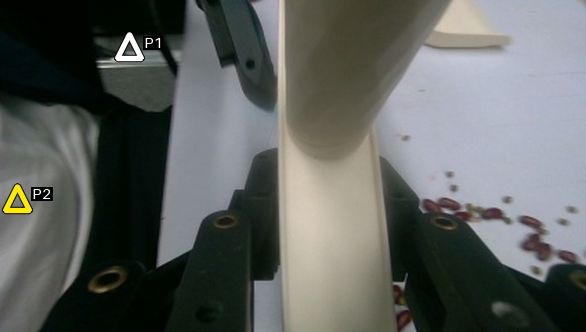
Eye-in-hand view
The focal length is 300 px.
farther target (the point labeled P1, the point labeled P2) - The point labeled P1.
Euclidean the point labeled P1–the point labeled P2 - 1353 mm.
